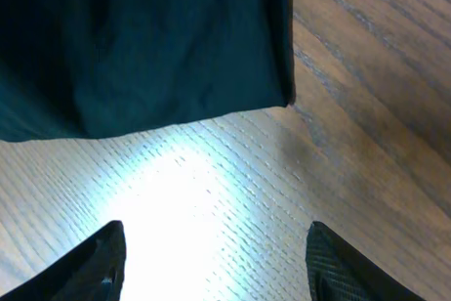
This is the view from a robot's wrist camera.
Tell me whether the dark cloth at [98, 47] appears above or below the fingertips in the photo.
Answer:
above
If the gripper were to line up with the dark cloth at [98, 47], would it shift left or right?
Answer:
left
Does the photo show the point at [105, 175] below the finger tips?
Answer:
no
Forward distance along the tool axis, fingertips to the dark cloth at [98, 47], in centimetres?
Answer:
~11.3 cm
